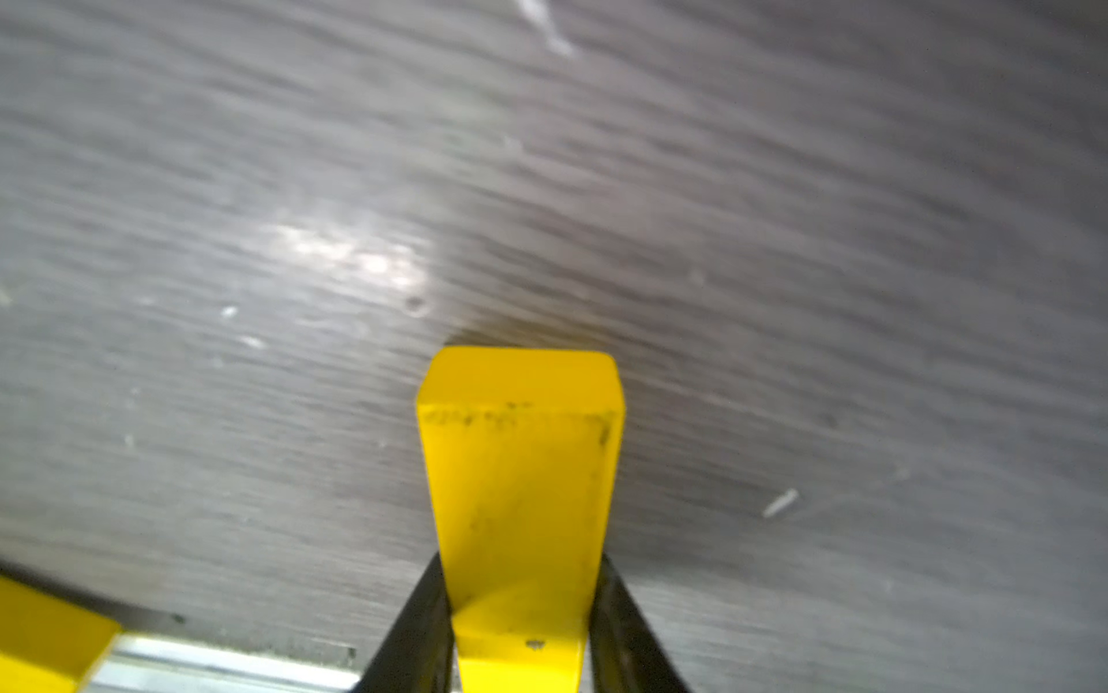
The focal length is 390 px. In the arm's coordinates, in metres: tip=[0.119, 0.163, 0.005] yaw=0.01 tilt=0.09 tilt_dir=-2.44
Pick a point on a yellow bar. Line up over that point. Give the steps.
Yellow bar: pixel (513, 600)
Where the gripper would land: (541, 570)
Offset right in the image ~ -0.005 m
Offset up in the image ~ 0.013 m (measured in the arm's xy plane; from this camera angle, the point appears below the landing spot)
Image right, in the arm's axes = (cos(yaw), sin(yaw)) = (cos(0.01), sin(0.01)) = (1.000, 0.010)
Image up, in the arm's axes = (-sin(yaw), cos(yaw)) = (-0.010, 1.000)
Move = offset right * image right + offset up * image up = -0.005 * (1.000, 0.010) + 0.013 * (-0.010, 1.000) = (-0.005, 0.013) m
New position = tip + move = (0.119, 0.163) + (-0.005, 0.013) = (0.114, 0.176) m
Distance to move = sqrt((-0.005)**2 + 0.013**2) = 0.014 m
Lined up before the move (within 0.02 m)? 0.014 < 0.02, so yes
